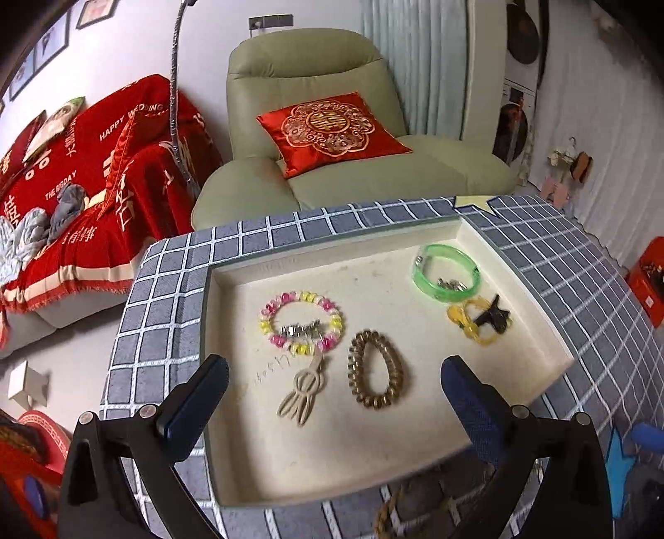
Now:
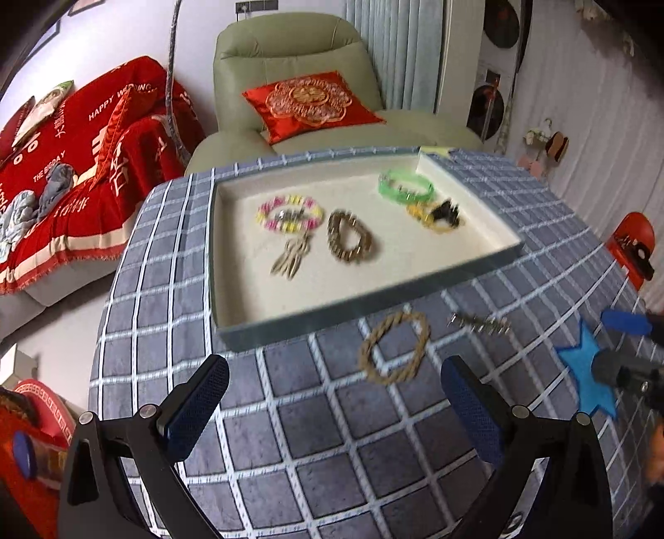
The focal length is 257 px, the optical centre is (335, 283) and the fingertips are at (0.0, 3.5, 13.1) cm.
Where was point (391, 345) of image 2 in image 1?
[411, 505]
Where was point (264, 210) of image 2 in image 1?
[270, 312]
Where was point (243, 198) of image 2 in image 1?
[246, 284]
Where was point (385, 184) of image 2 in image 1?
[421, 269]
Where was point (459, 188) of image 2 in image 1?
[506, 270]
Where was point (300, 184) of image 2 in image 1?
[316, 266]
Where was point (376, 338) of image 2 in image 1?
[395, 501]
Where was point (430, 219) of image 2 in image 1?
[475, 327]
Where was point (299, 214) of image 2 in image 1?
[312, 328]
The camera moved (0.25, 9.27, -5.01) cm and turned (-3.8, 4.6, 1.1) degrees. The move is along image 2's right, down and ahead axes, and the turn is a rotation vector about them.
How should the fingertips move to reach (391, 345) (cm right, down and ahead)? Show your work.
Same point in image 1: (411, 505)
Lens distortion: too large to triangulate
Depth by eye ~ 17.8 cm
Right of the camera ~ 4.1 cm
Down from the camera ~ 4.4 cm
From the fingertips = (right, down, depth) - fingertips = (4.1, 4.4, 17.8) - (0.0, 3.5, 13.1) = (4.1, 0.9, 4.7) cm
Between the fingers? no
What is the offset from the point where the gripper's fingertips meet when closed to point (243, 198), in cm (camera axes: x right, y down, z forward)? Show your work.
Same point in image 1: (246, 284)
Lens distortion: too large to triangulate
Depth by eye ~ 29.3 cm
Right of the camera ~ -11.4 cm
Down from the camera ~ -10.6 cm
From the fingertips = (right, down, depth) - fingertips = (-11.4, -10.6, 29.3) - (0.0, 3.5, 13.1) = (-11.4, -14.1, 16.2) cm
Between the fingers? no
